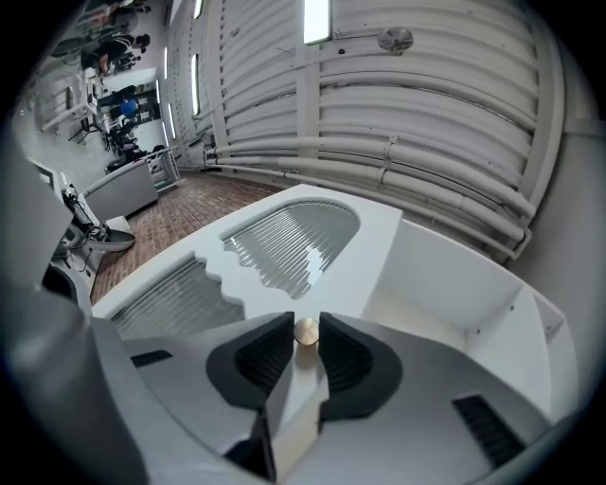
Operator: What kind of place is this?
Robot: A large indoor workspace
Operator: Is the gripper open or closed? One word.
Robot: Closed
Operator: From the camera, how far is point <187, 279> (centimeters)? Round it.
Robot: About 16cm
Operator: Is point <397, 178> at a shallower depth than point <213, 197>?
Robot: Yes
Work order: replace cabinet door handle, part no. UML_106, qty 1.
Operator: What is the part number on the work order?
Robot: UML_106
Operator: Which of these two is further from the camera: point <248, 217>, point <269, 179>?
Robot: Point <269, 179>
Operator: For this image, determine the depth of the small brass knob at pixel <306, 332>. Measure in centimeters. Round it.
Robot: About 11cm
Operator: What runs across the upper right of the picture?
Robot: Long white pipes run along a white ribbed surface there.
